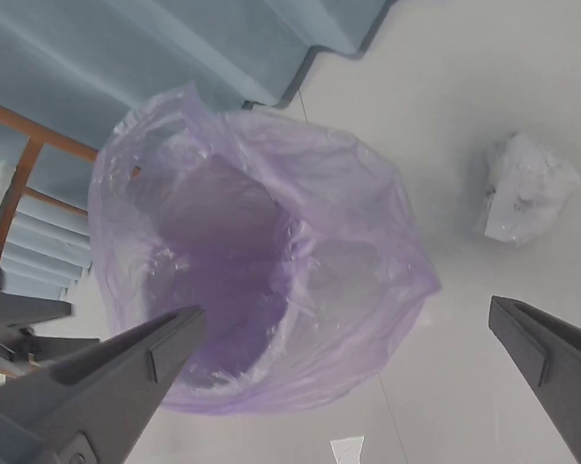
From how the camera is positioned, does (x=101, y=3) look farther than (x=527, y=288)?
Yes

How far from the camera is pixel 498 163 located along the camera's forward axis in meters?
0.278

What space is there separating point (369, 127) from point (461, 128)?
15.1cm

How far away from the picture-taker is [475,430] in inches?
9.74

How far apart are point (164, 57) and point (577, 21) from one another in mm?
718

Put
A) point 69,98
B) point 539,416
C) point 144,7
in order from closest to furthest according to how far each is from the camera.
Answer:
1. point 539,416
2. point 144,7
3. point 69,98

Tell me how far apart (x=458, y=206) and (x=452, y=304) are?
0.123 metres

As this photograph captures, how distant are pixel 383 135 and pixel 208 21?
34.7 centimetres

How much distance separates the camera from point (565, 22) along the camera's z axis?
0.868 feet

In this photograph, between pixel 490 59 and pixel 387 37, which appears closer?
pixel 490 59

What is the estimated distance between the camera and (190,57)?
1.775 ft

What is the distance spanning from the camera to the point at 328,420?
37.3 cm

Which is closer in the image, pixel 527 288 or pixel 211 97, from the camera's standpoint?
pixel 527 288

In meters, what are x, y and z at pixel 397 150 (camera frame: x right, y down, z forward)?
(0.157, -0.117, 0.423)

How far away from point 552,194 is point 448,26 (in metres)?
0.352

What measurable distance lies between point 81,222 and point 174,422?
2.093ft

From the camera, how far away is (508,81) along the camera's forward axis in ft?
1.070

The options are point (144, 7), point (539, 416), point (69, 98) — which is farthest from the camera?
point (69, 98)

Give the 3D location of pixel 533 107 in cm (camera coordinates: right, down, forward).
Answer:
(31.5, -15.0, 29.9)

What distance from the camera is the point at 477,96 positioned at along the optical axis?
0.356 meters

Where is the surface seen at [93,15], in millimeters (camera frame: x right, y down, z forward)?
(-360, -341, 410)

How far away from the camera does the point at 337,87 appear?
52.9 cm

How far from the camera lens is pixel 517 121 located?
0.313m
